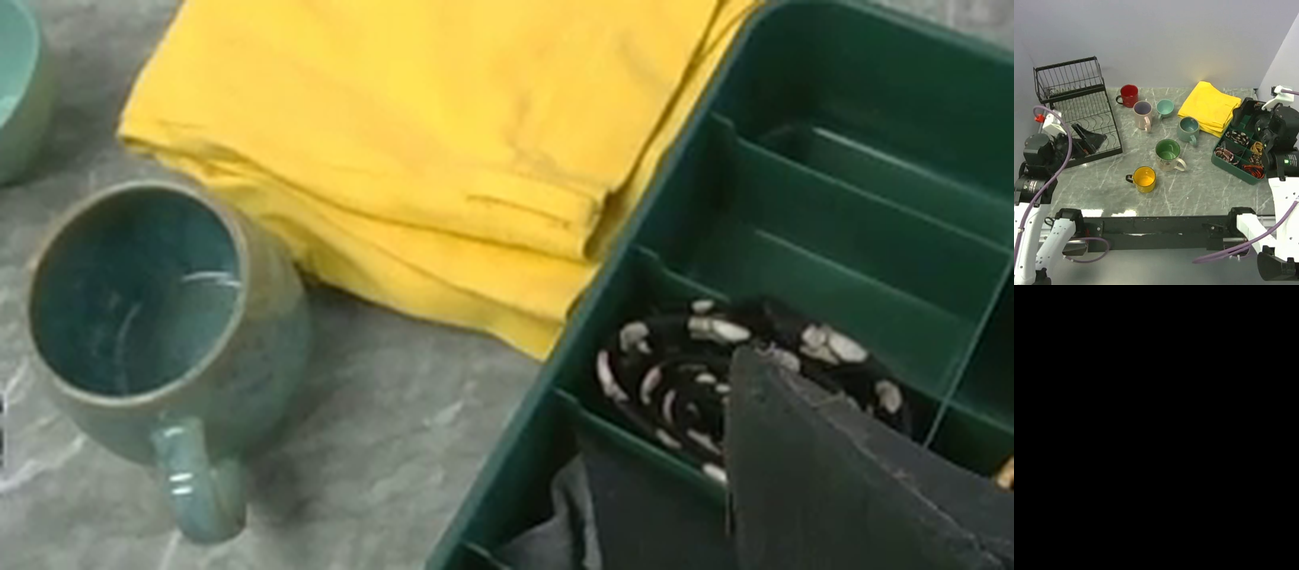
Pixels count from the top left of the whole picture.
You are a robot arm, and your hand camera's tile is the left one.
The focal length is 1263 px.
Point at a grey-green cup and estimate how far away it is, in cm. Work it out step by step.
Location: (158, 318)
Edge pixels: (65, 219), (273, 433)
Size in pixels = sqrt((273 - 65)**2 + (433 - 219)**2) = 298 px
Actual size ~ 11.5 cm
Depth = focal length * actual size / size in pixels = 1263 * 11.5 / 298 = 48.7 cm
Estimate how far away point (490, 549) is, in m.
0.43
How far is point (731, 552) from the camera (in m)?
0.41
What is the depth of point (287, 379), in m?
0.48
